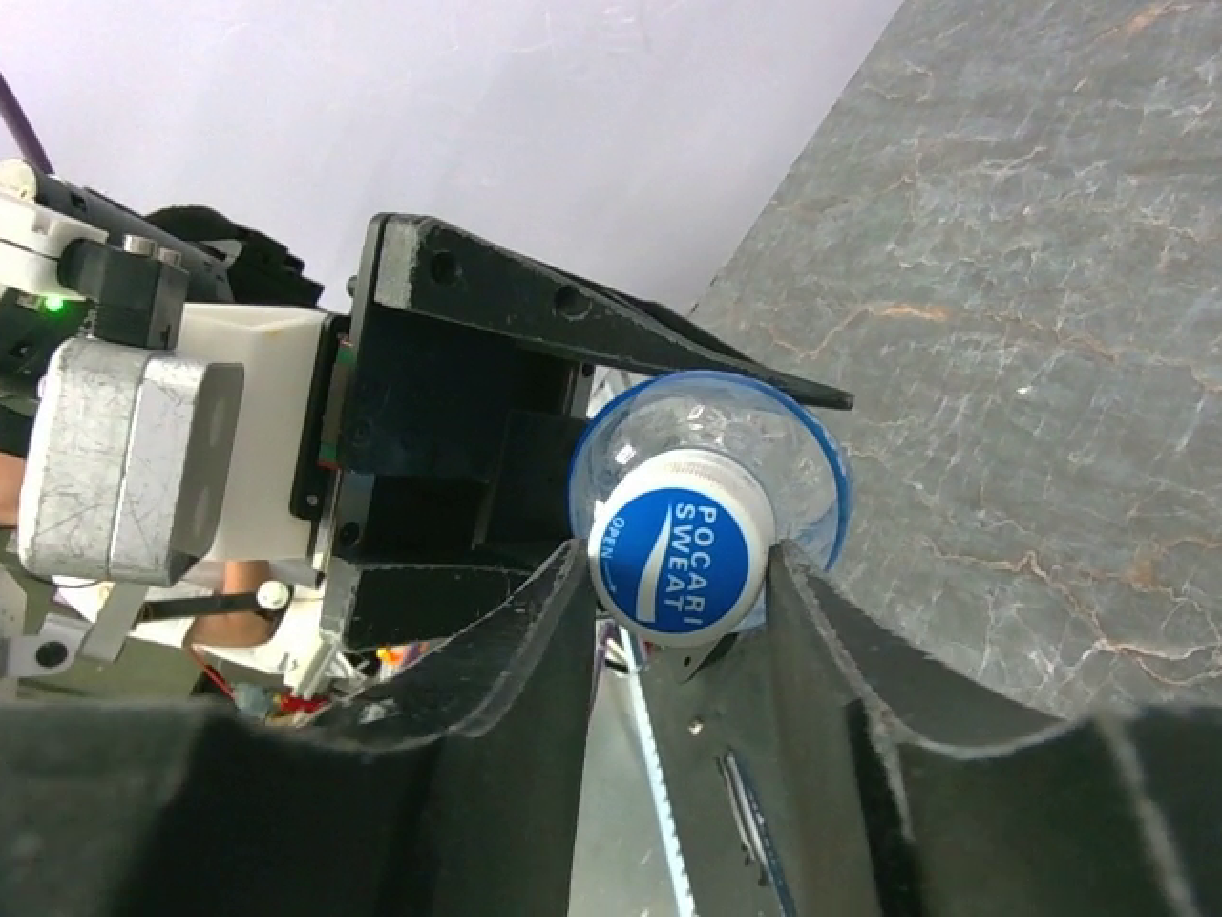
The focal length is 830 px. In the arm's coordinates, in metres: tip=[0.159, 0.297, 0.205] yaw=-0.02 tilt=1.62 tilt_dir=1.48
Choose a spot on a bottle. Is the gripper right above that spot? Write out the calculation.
Bottle: pixel (707, 469)
Spot straight below the gripper: (1216, 806)
Error right in the picture ≈ 0.017 m, after correcting for the viewing angle (in raw pixels, the point is left of the landing spot)
Error up in the picture ≈ 0.005 m
Picture right, in the arm's axes = (cos(yaw), sin(yaw)) = (cos(-0.02), sin(-0.02)) = (1.000, -0.020)
Picture up, in the arm's axes = (-sin(yaw), cos(yaw)) = (0.020, 1.000)
Move = error right × picture right + error up × picture up = 0.017 × (1.000, -0.020) + 0.005 × (0.020, 1.000) = (0.017, 0.005) m
Target = tip + move = (0.159, 0.297) + (0.017, 0.005) = (0.176, 0.302) m
Distance to move = √(0.017² + 0.005²) = 0.018 m
Lined up (within 0.02 m)? 0.018 < 0.02, so yes
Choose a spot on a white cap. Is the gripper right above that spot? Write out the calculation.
White cap: pixel (684, 530)
Spot straight below the gripper: (1216, 806)
Error right in the picture ≈ 0.013 m, after correcting for the viewing angle (in raw pixels, the point is left of the landing spot)
Error up in the picture ≈ -0.008 m, after correcting for the viewing angle (in raw pixels, the point is above the landing spot)
Picture right, in the arm's axes = (cos(yaw), sin(yaw)) = (cos(-0.02), sin(-0.02)) = (1.000, -0.020)
Picture up, in the arm's axes = (-sin(yaw), cos(yaw)) = (0.020, 1.000)
Move = error right × picture right + error up × picture up = 0.013 × (1.000, -0.020) + (-0.008) × (0.020, 1.000) = (0.013, -0.008) m
Target = tip + move = (0.159, 0.297) + (0.013, -0.008) = (0.172, 0.289) m
Distance to move = √(0.013² + (-0.008)²) = 0.015 m
Lined up (within 0.02 m)? 0.015 < 0.02, so yes
